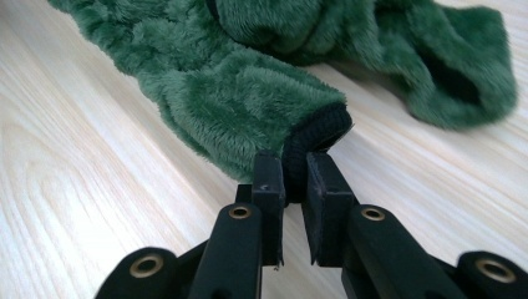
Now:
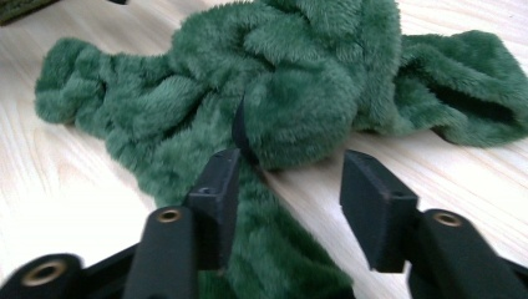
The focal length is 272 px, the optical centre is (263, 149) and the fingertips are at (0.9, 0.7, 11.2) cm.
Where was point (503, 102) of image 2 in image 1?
[465, 70]
